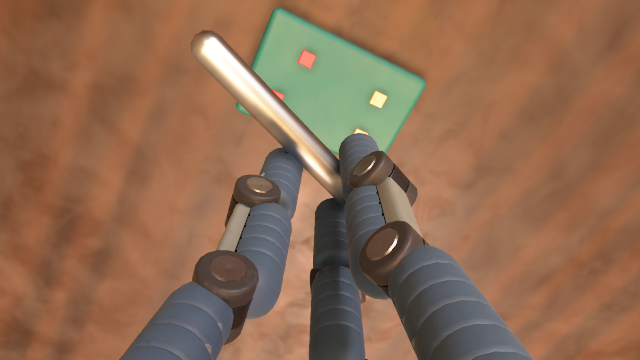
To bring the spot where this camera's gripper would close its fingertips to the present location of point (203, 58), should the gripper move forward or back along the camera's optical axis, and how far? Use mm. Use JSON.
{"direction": "back", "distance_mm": 22}

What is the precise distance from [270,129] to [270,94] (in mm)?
13

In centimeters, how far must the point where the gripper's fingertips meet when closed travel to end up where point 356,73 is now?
15.8

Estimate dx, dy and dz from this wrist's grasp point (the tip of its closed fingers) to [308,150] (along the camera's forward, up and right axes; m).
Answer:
(-0.007, 0.015, -0.006)

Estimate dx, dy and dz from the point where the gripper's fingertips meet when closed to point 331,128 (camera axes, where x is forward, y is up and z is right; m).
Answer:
(0.153, 0.043, 0.007)

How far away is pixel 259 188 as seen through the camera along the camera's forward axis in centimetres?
13.3

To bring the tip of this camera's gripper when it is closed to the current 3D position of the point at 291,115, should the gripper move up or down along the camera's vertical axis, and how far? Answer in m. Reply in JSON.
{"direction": "up", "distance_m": 0.028}

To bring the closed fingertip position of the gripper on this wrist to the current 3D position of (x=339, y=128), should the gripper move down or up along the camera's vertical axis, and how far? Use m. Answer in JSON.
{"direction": "up", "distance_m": 0.043}

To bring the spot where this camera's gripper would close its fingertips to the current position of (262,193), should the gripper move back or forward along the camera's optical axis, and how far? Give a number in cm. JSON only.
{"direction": "back", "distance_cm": 3.5}

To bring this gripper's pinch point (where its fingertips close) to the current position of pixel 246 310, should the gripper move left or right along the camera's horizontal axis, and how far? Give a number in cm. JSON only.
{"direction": "left", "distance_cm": 1.9}

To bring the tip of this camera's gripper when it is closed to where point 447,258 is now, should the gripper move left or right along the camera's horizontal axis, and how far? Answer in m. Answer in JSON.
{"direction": "right", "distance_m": 0.023}

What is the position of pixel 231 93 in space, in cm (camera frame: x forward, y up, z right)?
(15.2, 3.1, -3.1)

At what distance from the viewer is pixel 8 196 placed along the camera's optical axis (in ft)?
1.197

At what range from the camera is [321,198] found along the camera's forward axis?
0.359 metres

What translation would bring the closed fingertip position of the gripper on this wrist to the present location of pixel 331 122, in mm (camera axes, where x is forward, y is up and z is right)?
(151, 47, 7)

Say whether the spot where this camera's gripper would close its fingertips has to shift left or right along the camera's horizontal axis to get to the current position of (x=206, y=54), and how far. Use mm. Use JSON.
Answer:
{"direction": "left", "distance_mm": 40}

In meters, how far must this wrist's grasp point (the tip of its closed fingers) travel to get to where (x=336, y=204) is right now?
0.012

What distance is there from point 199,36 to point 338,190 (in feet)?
0.245

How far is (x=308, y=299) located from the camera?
411mm
